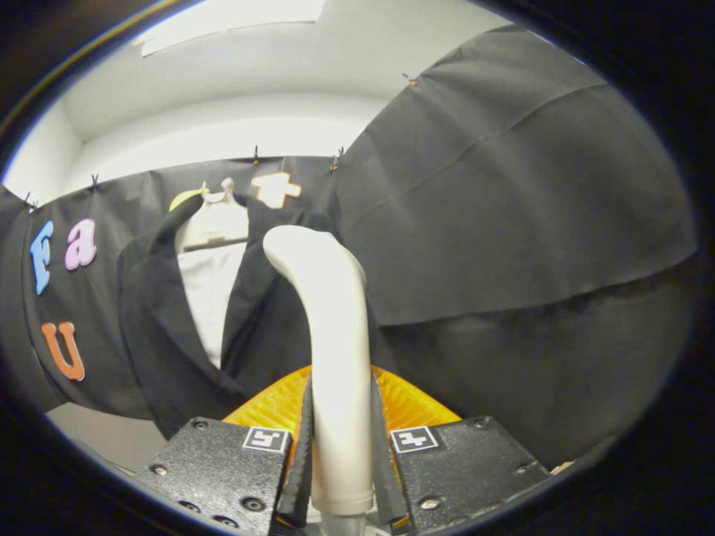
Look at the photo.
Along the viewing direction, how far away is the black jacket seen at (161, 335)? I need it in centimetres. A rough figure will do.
about 24 cm
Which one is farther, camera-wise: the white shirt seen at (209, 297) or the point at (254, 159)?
the point at (254, 159)
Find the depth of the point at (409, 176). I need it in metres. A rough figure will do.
about 0.60 m
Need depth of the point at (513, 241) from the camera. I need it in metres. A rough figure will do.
about 0.38 m
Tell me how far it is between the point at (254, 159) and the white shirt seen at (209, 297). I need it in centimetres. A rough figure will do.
about 89 cm
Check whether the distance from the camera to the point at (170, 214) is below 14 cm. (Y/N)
N
